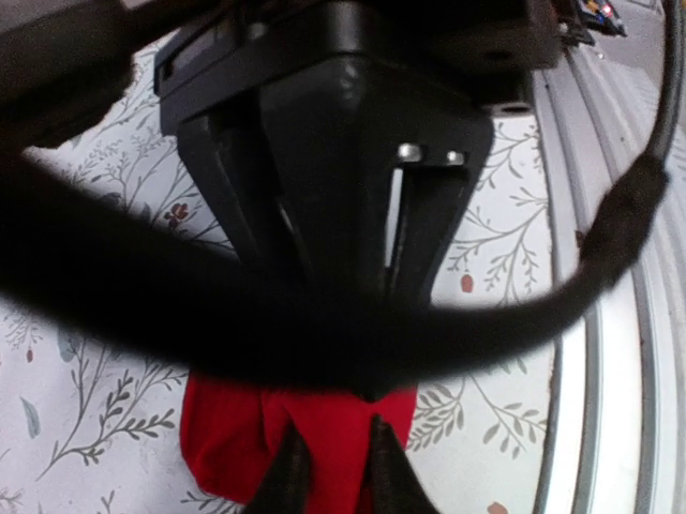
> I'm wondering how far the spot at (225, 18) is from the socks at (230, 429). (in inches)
4.5 in
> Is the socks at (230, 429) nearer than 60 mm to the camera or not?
no
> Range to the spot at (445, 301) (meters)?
0.137 m
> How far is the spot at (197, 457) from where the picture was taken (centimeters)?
9.8 cm
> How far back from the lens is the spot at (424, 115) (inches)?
2.6 in
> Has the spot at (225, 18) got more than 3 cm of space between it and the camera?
yes
